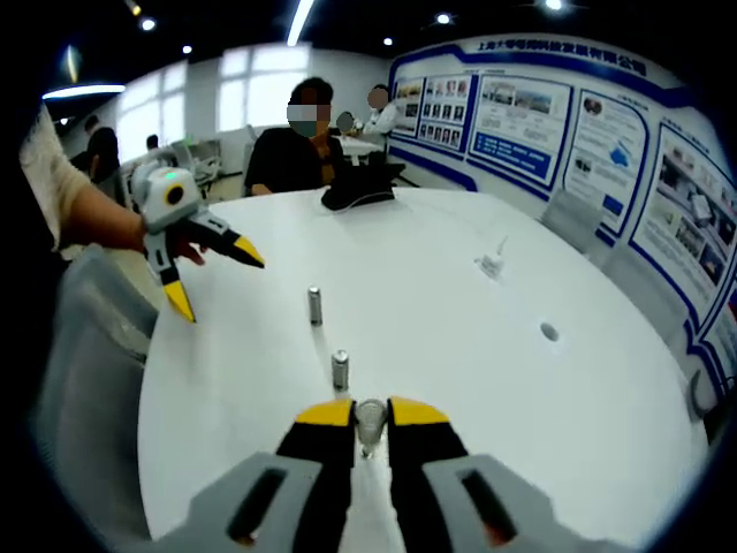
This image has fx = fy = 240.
What distance is the surface at <257, 133> from the camera at? Roughly is fine. Reply in plain English.

Looks like 132 inches.

Which one is closer up, the surface at <198, 237> or the surface at <499, 320>? Reply in plain English.

the surface at <198, 237>

If you stretched a string from the surface at <257, 133> straight to the surface at <552, 336>, how long would it be? Roughly is fine. Reply in plain English.

Around 187 inches.

What distance separates the surface at <400, 82> from the camera? Roughly is fine. Reply in plain English.

It's 122 inches away.

what's the real distance the surface at <499, 320> to the surface at <213, 206>
Roughly is fine. Reply in plain English.

My estimate is 30 inches.

